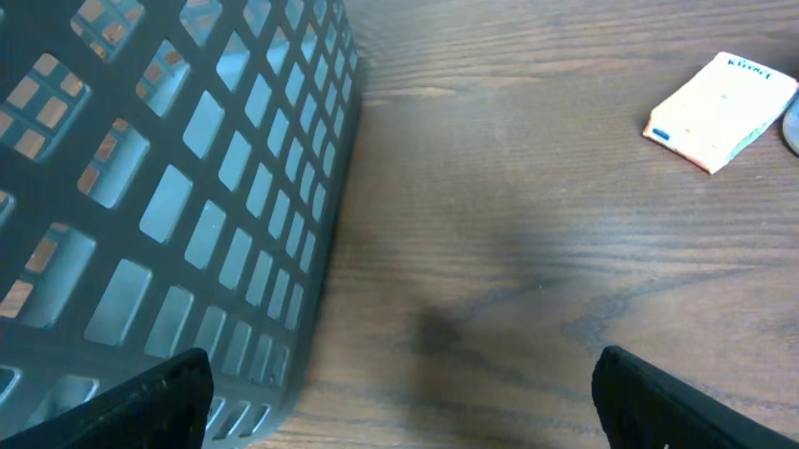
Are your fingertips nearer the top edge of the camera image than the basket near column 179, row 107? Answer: No.
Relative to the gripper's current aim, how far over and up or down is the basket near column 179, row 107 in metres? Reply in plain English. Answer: Needs 0.075 m to the left and 0.048 m up to point at the basket.
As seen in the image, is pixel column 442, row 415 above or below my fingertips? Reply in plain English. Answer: In the image, pixel column 442, row 415 is below the fingertips.
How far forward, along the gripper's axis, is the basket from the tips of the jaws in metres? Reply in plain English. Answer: Approximately 0.070 m.
